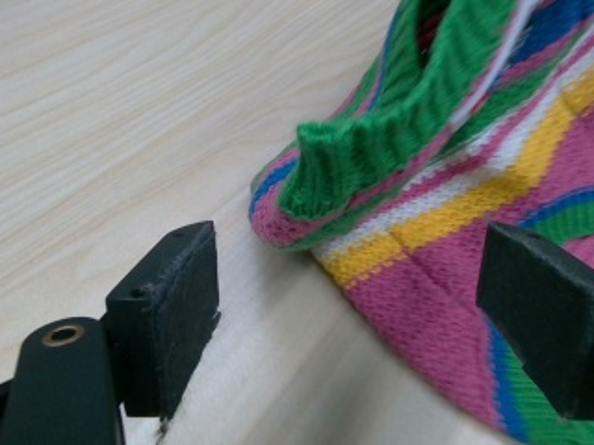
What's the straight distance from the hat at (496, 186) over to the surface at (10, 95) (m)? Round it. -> Around 0.27 metres.
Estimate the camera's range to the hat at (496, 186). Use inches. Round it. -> Around 7 inches.
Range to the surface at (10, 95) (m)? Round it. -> Around 0.24 metres.
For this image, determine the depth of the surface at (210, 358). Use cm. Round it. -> Around 15 centimetres.
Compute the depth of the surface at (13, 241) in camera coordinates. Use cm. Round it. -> Around 17 centimetres.
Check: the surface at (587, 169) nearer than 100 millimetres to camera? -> No.
